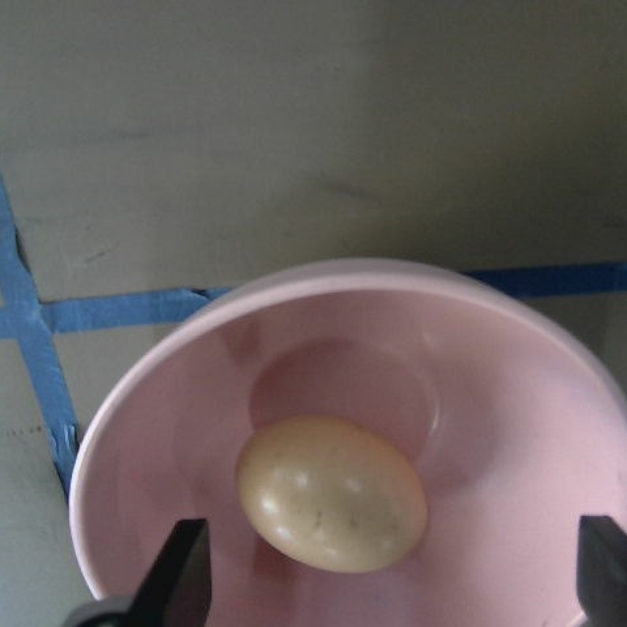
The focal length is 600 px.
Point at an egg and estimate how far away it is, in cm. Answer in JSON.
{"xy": [329, 493], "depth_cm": 16.5}
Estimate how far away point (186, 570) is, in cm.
12.4
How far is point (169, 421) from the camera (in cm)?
15.4
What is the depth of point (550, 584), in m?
0.17
